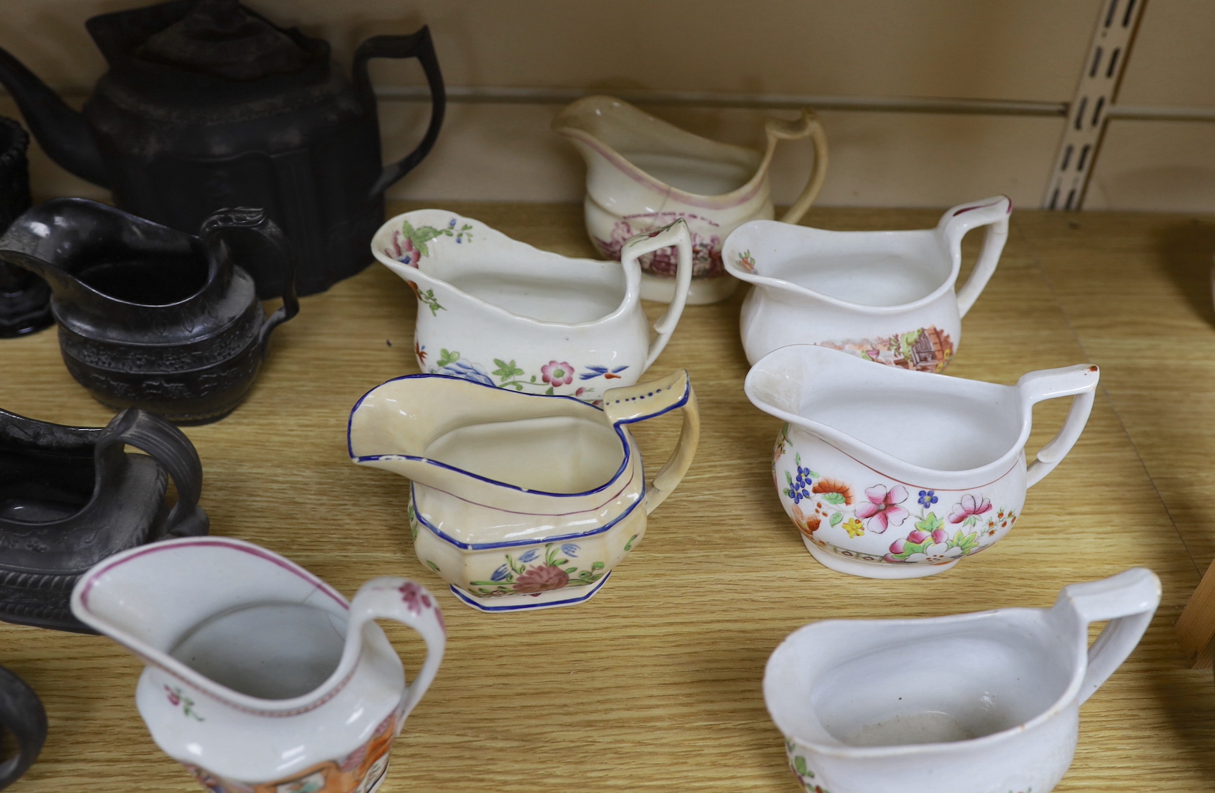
- In this picture, how far from the camera is the white jug with floral pattern @ 904,457? Give it in meters.
- I'd say 0.646 m.
- Say which is nearer to the lens: the white jug with transfer scene @ 864,286 or the cream jug with pink stripe @ 262,665.
- The cream jug with pink stripe is nearer.
- Give me the depth of the surface at 1045,568. Give it in meters.
- Roughly 0.635 m.
- Give me the depth of the surface at 300,423. Give it in meters.
- Roughly 0.694 m.
- Find out if the surface at 1041,330 is farther than 0.6 m from the camera
True or false?
- True.
- Depth to the surface at 1117,391, please. Give it in meters.
- That's 0.731 m.
- Estimate the distance that separates the white jug with transfer scene @ 864,286 and the cream jug with pink stripe @ 262,665. Give it in meters.
- ~0.348 m
